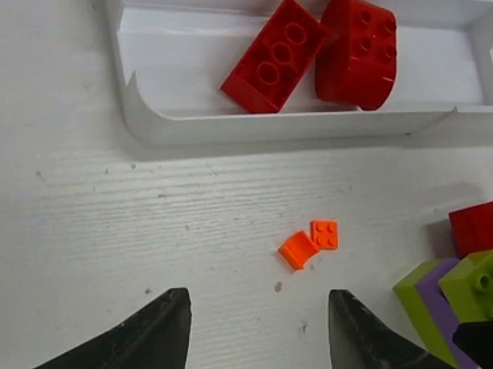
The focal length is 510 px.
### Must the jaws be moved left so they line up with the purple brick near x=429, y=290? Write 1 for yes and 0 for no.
0

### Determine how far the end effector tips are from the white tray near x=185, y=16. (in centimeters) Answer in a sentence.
The separation between the fingertips and the white tray near x=185, y=16 measures 19.5 cm.

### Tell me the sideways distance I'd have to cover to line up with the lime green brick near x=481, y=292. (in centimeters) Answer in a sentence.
Measured left/right from the fingertips, the lime green brick near x=481, y=292 sits 10.9 cm right.

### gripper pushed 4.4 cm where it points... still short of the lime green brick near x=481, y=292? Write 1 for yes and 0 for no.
1

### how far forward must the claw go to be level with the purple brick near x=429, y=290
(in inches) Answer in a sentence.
The purple brick near x=429, y=290 lies ahead of the gripper tips, along the gripper axis, by 3.2 in.

